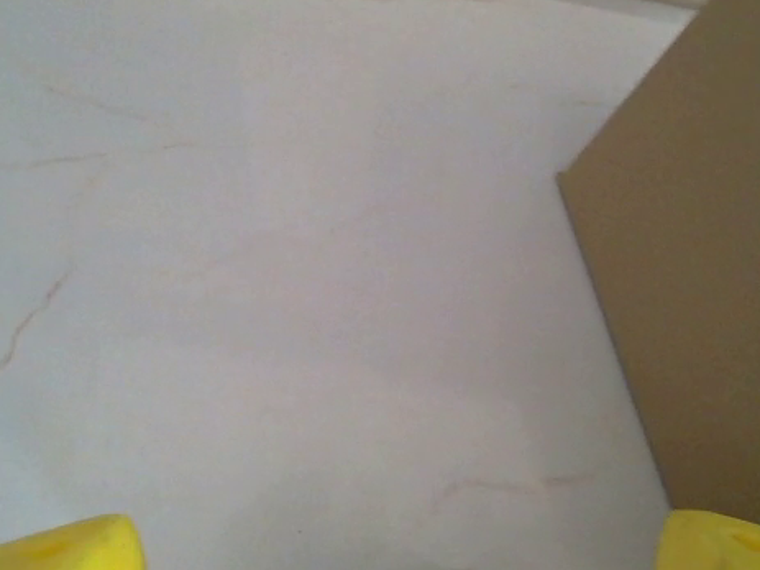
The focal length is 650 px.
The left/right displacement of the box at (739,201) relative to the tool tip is 118 mm to the right.
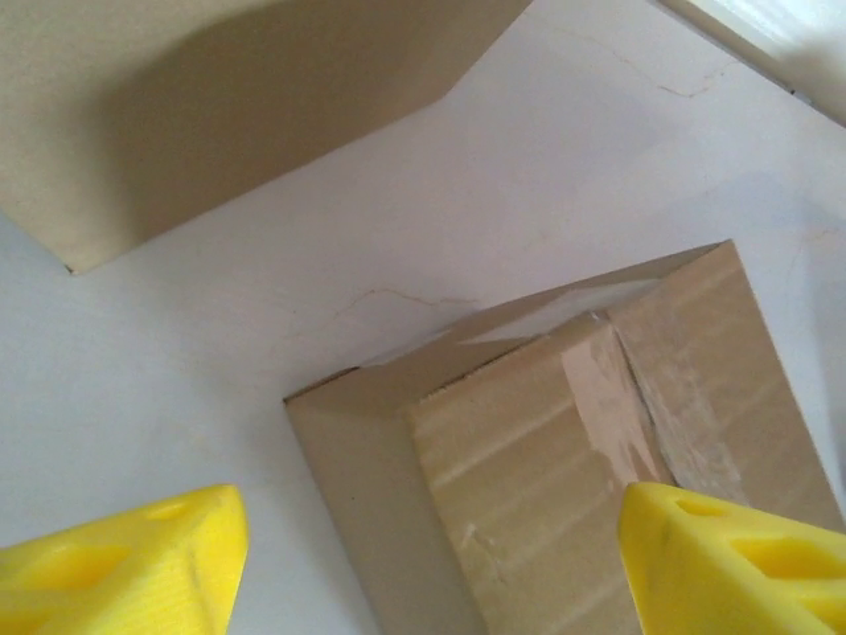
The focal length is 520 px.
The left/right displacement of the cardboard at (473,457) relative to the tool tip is 10 mm to the right.
